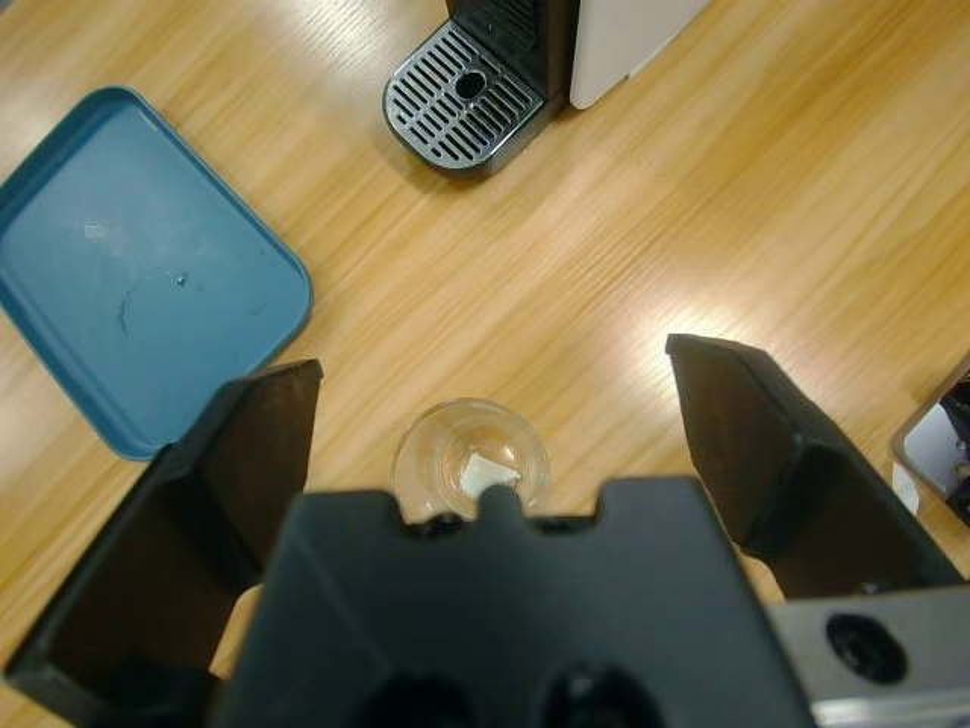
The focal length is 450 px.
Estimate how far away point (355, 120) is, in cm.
29.7
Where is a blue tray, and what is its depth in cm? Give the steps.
Position in the image: (149, 288)
Opposite edges: (41, 358), (224, 183)
Size in the image = √((224 - 41)² + (358 - 183)²) = 253 px
Actual size ≈ 17.1 cm
Distance from the camera = focal length · actual size / size in the image = 450 · 17.1 / 253 = 30.4 cm
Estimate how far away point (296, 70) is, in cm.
30.3
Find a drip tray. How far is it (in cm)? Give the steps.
Position in the image: (459, 106)
Opposite edges: (406, 60), (512, 156)
Size in the image = √((512 - 406)² + (156 - 60)²) = 143 px
Actual size ≈ 8.5 cm
Distance from the camera = focal length · actual size / size in the image = 450 · 8.5 / 143 = 26.7 cm
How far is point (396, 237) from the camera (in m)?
0.290
